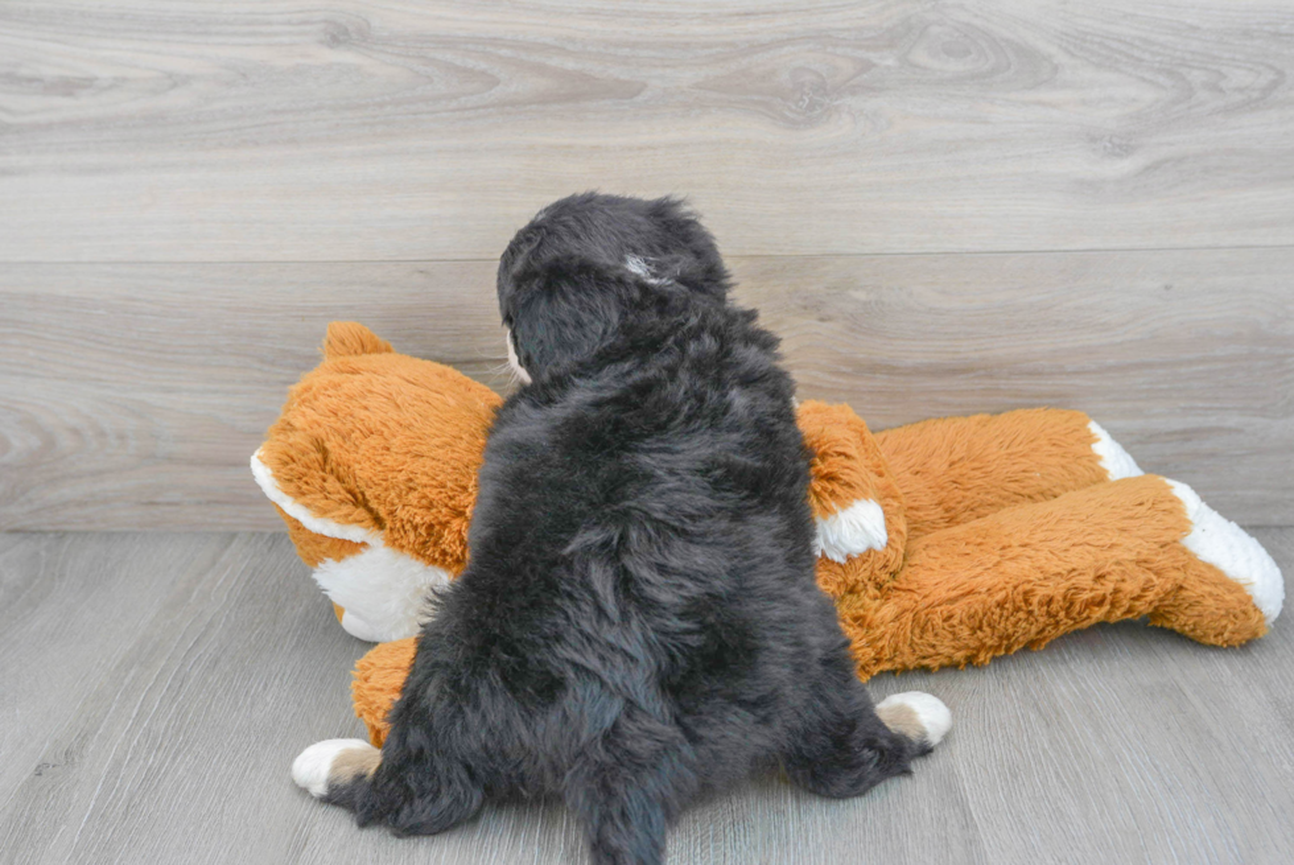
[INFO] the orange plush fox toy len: 52.0 cm
